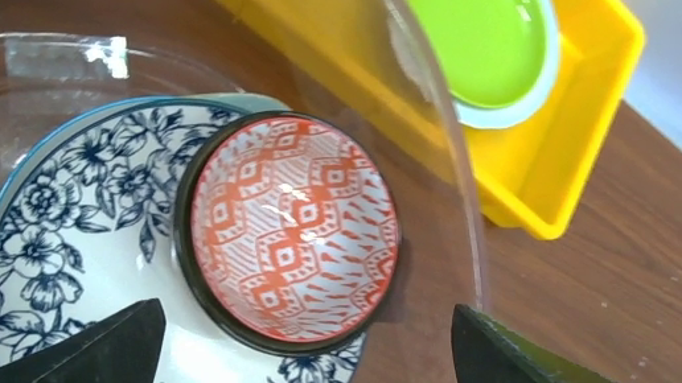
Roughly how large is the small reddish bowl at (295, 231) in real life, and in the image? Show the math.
True size ≈ 12.4 cm
Edge pixels: (287, 114), (287, 353)
Size in the image = 353 - 114 = 239 px
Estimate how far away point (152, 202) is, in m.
0.298
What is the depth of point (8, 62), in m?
0.333
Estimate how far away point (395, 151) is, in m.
0.310
